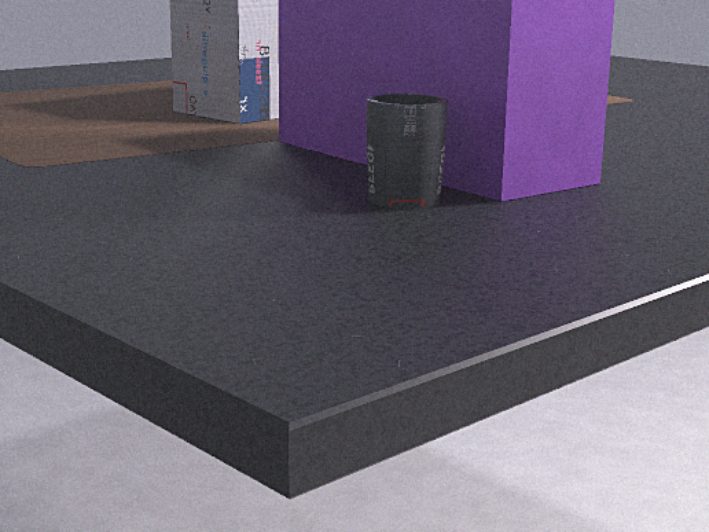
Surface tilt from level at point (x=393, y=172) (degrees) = 86
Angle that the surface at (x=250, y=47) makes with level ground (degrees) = 90
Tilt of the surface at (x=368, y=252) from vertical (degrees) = 90
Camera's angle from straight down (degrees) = 74
